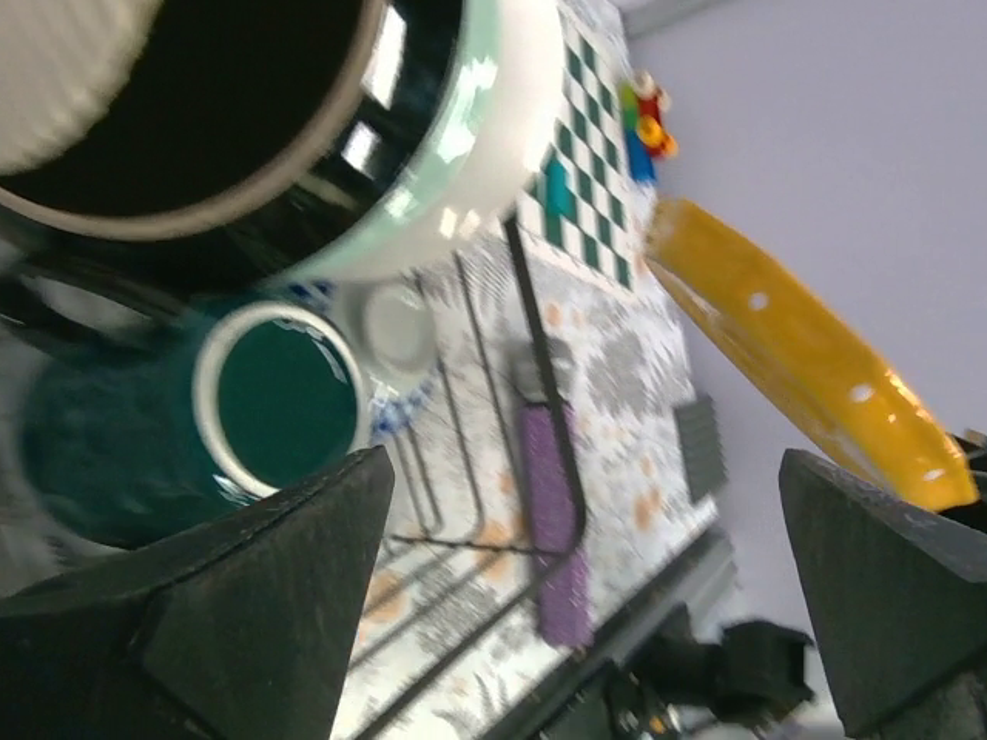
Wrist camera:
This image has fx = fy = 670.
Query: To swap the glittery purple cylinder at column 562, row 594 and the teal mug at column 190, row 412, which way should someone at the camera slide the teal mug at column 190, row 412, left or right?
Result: right
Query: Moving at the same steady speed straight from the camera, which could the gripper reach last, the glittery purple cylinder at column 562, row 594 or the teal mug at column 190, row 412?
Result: the glittery purple cylinder
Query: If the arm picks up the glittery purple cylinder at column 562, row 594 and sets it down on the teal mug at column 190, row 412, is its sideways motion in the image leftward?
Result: yes
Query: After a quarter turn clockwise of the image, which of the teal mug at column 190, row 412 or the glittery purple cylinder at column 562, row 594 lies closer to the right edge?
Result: the teal mug
